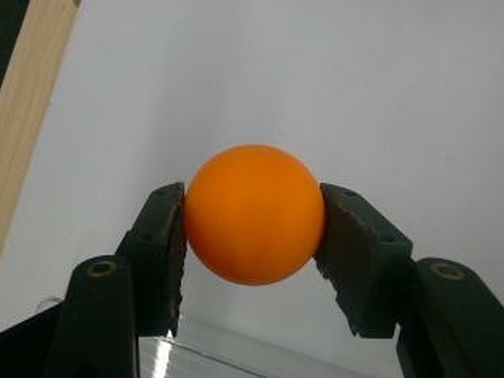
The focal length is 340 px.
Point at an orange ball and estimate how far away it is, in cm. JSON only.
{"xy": [252, 199], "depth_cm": 7.7}
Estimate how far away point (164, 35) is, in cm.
33.6
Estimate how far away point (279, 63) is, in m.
0.301
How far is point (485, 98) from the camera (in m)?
0.255
